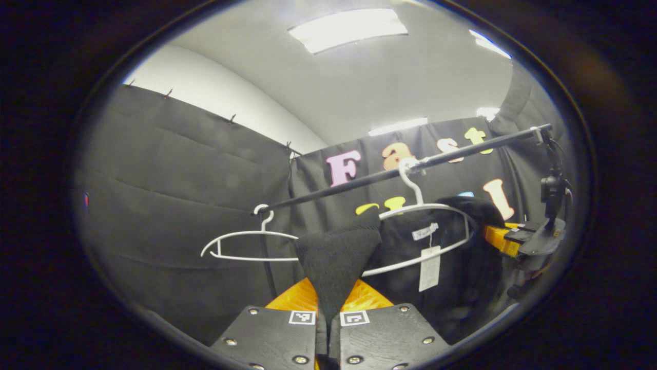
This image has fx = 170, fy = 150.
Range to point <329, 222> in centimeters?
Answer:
112.0
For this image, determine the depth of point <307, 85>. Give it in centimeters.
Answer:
185.1
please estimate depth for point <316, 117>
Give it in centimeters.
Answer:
250.7
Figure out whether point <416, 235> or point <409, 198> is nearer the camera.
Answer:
point <416, 235>
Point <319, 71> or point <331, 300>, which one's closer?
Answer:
point <331, 300>
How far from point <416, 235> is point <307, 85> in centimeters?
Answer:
236.3
